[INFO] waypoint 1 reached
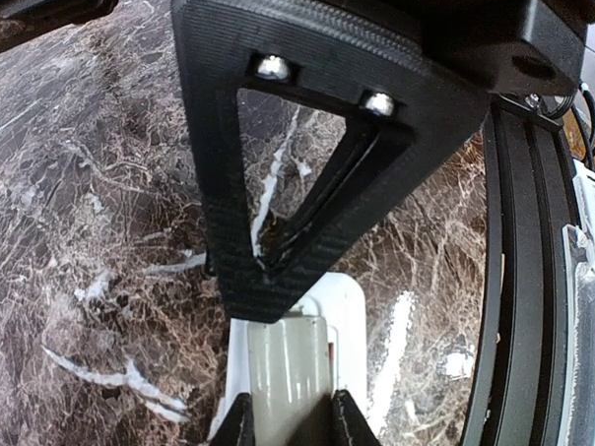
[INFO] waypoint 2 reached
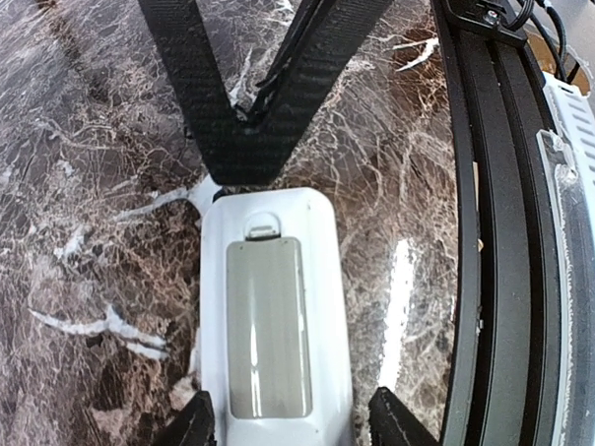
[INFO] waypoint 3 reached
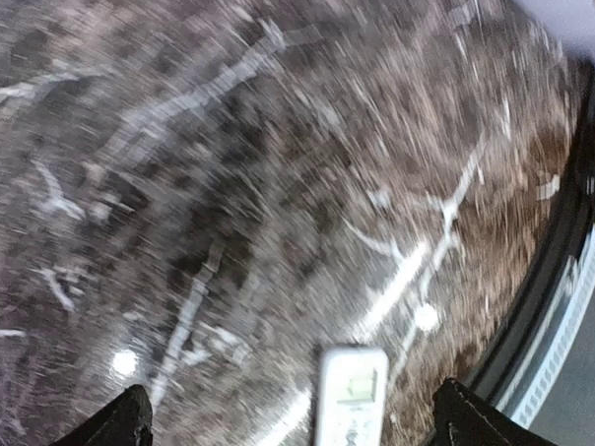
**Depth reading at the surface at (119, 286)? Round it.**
0.22 meters

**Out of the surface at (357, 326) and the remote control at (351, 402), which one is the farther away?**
the surface at (357, 326)

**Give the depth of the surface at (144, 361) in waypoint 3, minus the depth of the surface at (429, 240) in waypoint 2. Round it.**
0.08 meters

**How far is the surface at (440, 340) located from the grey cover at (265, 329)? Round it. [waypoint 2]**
0.07 meters

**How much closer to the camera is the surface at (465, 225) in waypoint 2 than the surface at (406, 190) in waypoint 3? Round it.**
0.14 meters

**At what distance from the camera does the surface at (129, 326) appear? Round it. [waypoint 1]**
0.12 meters

